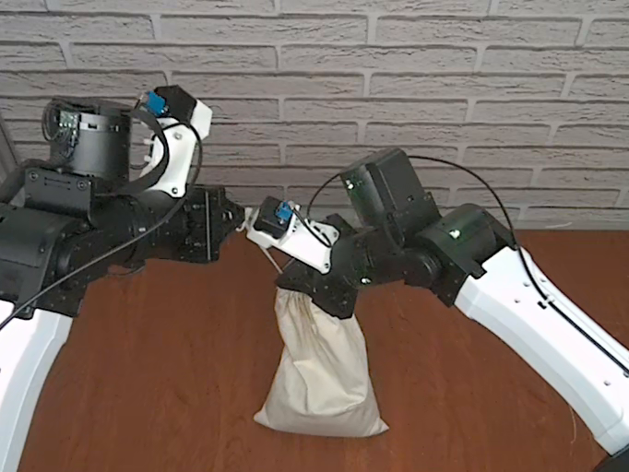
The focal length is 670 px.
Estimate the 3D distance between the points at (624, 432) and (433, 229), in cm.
22.4
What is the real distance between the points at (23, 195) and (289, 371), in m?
0.505
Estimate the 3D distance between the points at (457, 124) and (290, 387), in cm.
52.7
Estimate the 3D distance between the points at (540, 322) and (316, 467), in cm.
48.9
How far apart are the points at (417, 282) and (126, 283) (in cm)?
68.2
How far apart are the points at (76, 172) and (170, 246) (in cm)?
11.6
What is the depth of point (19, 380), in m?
0.417
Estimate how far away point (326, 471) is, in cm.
92.9
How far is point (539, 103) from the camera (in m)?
1.071
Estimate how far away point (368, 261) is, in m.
0.669
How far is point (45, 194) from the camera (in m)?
0.466
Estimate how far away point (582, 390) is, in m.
0.526
